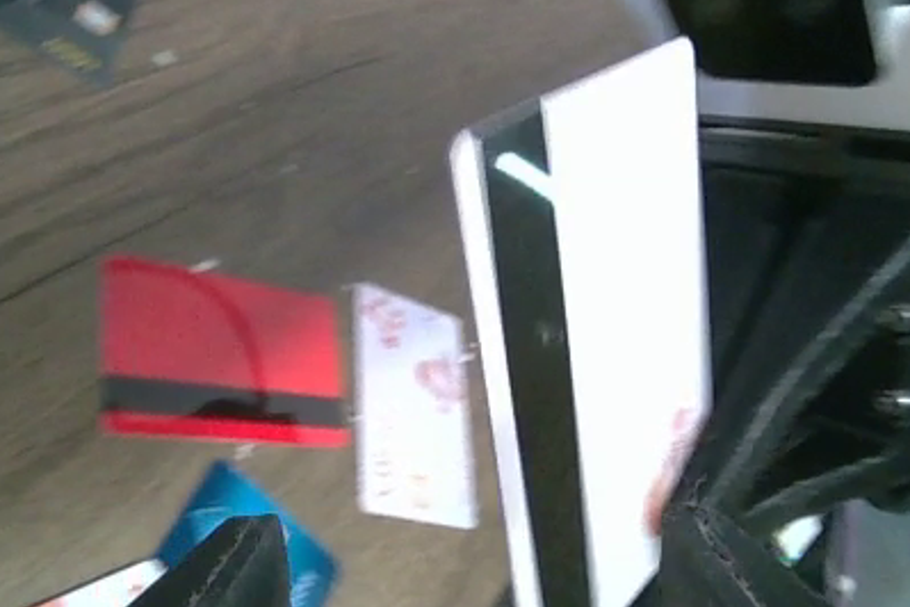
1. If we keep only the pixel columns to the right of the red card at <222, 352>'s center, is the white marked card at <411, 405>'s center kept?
Yes
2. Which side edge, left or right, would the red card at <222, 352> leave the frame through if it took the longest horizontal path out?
Right
